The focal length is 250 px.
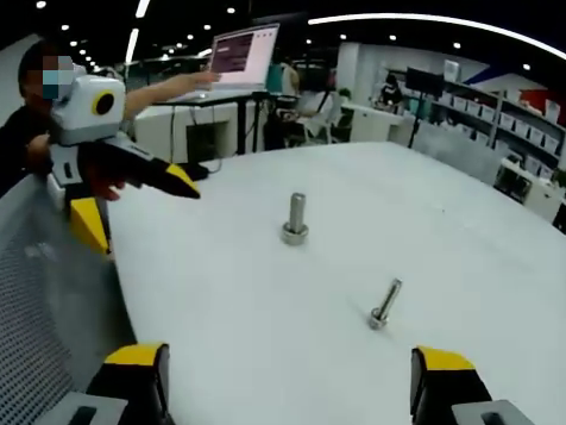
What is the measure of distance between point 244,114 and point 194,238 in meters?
0.783

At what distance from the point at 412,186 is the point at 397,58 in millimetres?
5606

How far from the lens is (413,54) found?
4.179m

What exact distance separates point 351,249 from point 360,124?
11.468 feet

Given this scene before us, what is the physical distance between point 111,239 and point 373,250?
389 millimetres

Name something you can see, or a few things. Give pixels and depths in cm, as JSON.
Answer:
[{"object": "laptop", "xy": [244, 55], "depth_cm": 77.2}]

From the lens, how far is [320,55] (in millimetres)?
5136

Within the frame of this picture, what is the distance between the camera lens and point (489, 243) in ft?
1.268

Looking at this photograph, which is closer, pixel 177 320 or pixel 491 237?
pixel 177 320

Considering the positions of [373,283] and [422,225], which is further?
[422,225]

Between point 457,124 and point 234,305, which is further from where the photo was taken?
point 457,124

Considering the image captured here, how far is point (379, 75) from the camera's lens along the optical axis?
4.843 metres

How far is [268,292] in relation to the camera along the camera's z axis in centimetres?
25.6

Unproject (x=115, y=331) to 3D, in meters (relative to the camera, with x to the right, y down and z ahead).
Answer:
(-0.166, 0.112, 0.188)

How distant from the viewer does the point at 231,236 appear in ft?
1.121

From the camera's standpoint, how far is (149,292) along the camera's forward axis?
237 millimetres

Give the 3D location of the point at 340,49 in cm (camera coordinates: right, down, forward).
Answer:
(139.0, -402.3, 513.2)

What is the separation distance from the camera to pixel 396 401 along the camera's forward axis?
148 mm
